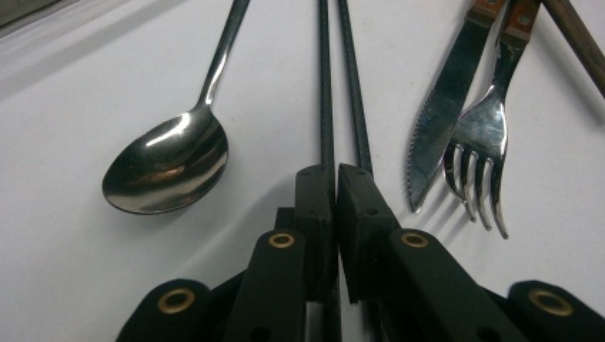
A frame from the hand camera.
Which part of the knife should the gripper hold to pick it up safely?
Its handle, not the serrated blade.
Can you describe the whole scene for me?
A black gripper with brass-colored rings at its joints reaches over a white surface with utensils on it. A metal spoon lies to the left, two thin dark sticks run up the middle, and a serrated knife and a fork with brown handles lie together on the right. Part of another brown stick-like object shows at the upper right.
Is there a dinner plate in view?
No, there's no plate.
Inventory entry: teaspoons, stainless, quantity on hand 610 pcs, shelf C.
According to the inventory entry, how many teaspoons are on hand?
610 pcs
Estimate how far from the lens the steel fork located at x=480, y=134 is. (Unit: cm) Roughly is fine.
13 centimetres
